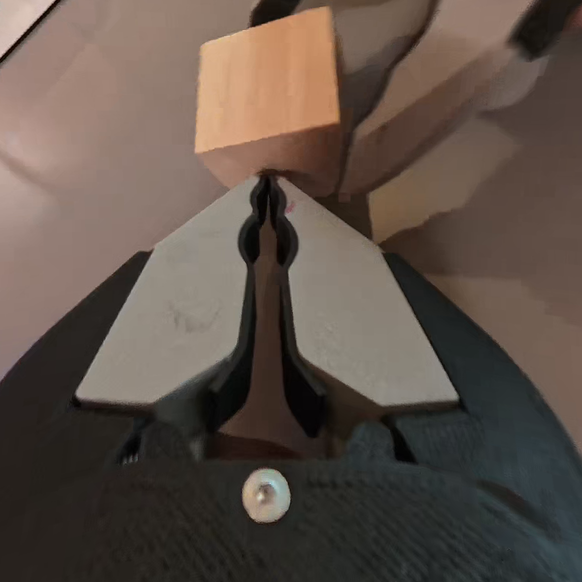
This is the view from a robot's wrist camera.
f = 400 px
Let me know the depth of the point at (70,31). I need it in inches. about 9.7in
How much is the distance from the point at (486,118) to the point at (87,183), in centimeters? about 20.0cm
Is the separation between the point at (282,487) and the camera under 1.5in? no
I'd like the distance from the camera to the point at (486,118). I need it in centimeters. about 15.5cm
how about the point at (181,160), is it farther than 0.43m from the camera no
